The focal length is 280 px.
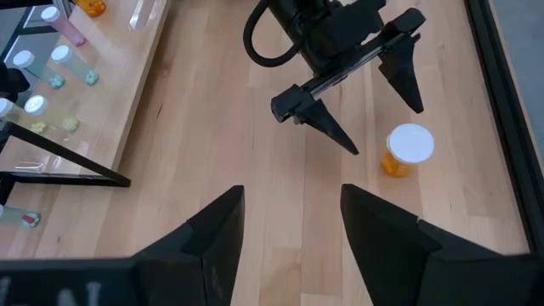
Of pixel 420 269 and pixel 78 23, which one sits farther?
pixel 78 23

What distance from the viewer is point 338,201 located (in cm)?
34.6

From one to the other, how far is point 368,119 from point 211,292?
360 millimetres

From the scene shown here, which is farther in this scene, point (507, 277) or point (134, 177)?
point (134, 177)

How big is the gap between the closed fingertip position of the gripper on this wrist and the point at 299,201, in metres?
0.251

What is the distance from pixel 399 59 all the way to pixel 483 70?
18.3cm

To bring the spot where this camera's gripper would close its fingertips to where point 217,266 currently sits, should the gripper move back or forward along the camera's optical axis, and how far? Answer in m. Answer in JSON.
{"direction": "back", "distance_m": 0.043}

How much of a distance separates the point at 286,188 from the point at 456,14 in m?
0.377

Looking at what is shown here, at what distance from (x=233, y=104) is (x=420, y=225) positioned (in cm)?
38.4

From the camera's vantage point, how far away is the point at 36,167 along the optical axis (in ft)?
1.287

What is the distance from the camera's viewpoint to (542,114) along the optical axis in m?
0.343

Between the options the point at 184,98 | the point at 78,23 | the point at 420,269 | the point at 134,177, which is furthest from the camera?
the point at 78,23

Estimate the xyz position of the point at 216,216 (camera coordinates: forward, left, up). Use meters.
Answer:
(0.077, 0.015, -0.018)

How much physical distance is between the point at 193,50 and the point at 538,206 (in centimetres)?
52.6

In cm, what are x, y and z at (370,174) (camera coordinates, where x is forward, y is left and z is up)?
(35.2, -12.6, -2.9)

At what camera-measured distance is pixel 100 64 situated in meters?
0.455

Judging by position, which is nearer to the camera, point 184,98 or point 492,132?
point 492,132

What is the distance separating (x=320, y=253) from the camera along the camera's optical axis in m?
0.327

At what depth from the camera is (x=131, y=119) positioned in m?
0.409

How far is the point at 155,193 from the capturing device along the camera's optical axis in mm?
395

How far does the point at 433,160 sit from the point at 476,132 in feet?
0.222

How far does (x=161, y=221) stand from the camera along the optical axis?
1.239 feet

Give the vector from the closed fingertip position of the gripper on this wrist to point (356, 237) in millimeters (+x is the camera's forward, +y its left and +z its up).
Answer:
(-11, -20, -12)

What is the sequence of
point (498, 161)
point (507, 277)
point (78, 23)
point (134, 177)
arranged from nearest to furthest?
1. point (507, 277)
2. point (498, 161)
3. point (134, 177)
4. point (78, 23)

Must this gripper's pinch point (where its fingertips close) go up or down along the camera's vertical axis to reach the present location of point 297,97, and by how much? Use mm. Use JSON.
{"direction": "up", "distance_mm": 73}

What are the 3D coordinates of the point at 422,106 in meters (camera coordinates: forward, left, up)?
(0.295, -0.162, 0.049)

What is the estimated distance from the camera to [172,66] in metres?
0.485
